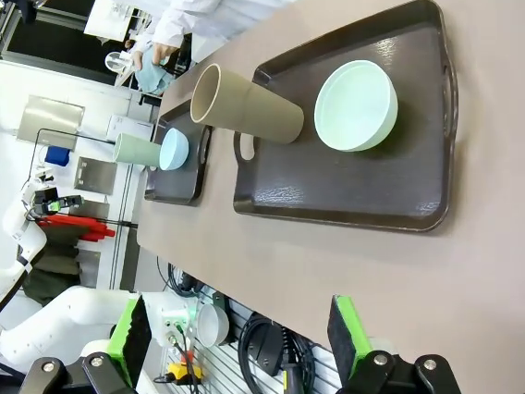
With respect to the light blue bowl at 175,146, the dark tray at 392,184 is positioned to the right in the frame.
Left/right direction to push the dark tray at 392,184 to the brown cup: left.
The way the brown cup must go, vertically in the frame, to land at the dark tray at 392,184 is down.
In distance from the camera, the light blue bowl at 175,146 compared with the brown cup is farther.
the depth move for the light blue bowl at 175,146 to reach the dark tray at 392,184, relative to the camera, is closer
